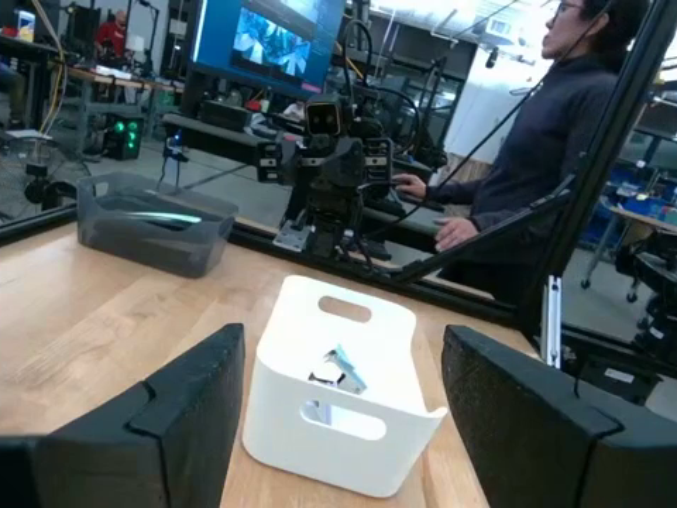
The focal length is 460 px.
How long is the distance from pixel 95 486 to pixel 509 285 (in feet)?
3.022

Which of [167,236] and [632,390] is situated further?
[632,390]

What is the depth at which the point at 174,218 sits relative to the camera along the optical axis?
0.586 metres

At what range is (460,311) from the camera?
0.786 m

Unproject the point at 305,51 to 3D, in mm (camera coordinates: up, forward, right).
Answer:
(615, 1386, -103)

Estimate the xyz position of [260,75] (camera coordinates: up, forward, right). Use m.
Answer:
(0.473, 1.199, -0.209)

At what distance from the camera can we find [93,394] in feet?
1.089

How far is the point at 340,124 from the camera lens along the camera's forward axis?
0.613 m

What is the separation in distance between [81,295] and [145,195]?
0.238 meters

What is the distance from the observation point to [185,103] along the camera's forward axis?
3.540 ft

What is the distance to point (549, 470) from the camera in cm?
7.0

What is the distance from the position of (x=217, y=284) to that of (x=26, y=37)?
13.776 ft

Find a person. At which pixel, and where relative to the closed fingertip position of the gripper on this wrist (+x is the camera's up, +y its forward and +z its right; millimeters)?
[563,127], offset (260, 794, 424)

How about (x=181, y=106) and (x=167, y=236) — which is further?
(x=181, y=106)

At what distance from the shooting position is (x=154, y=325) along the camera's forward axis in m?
0.452

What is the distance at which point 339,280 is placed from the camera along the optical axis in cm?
76.0

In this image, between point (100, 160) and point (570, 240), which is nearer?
point (570, 240)

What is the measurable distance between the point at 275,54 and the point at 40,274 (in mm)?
971
